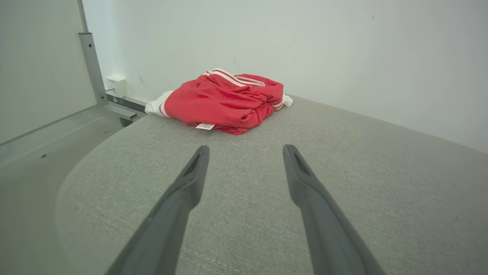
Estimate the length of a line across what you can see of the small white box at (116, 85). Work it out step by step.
Real size ≈ 10.4 cm
Edge pixels: (115, 74), (118, 97)
Size in the image = √((118 − 115)² + (97 − 74)²) = 23 px
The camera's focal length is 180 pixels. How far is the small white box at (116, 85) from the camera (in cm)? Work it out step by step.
Depth = focal length × real size / size in the image = 180 × 10.4 / 23 = 81.4 cm
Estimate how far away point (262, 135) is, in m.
0.314
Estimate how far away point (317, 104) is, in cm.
48.7
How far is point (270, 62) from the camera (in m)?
0.666
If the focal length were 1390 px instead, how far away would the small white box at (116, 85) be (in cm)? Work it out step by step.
Depth = focal length × real size / size in the image = 1390 × 10.4 / 23 = 628.5 cm
